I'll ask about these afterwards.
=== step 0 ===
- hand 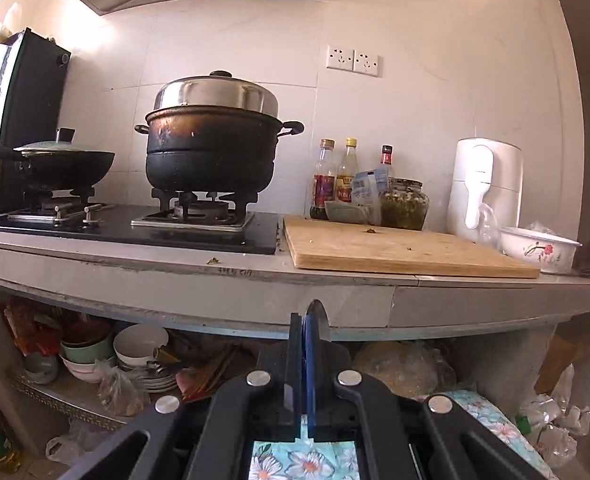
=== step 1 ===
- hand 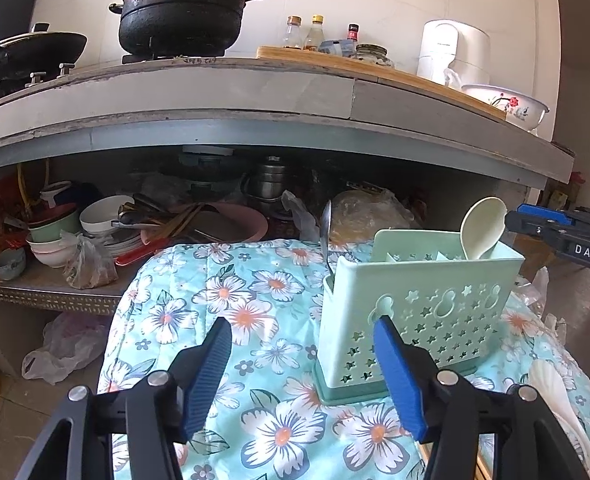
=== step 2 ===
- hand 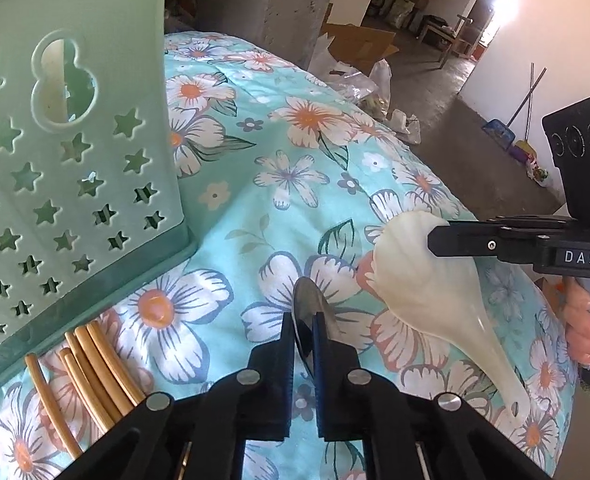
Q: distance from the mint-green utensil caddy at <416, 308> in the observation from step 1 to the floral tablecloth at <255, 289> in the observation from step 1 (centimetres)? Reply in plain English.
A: It comes to 20 cm.
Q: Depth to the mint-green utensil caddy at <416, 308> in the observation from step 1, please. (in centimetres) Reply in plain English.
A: 21 cm from the camera.
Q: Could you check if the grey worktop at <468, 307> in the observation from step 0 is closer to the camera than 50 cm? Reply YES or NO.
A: YES
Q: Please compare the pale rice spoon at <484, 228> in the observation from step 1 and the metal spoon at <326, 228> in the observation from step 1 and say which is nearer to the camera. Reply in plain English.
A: The pale rice spoon is nearer.
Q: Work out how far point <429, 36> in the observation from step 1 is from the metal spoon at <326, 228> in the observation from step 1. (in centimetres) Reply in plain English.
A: It comes to 65 cm.
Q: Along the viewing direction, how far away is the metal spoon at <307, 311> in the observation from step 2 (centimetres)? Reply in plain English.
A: 12 cm.
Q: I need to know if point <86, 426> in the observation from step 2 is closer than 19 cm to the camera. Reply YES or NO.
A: YES
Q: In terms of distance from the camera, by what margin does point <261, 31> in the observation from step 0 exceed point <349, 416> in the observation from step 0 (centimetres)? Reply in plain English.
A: It's 72 cm deeper.
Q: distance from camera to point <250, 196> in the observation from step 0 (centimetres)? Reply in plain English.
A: It's 60 cm away.
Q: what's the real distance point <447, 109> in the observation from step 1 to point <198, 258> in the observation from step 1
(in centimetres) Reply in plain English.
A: approx 43 cm
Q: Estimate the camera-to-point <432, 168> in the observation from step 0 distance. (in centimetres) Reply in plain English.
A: Close to 89 cm.
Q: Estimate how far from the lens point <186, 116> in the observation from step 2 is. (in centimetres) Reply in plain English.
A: The camera is 19 cm from point <186, 116> in the observation from step 2.
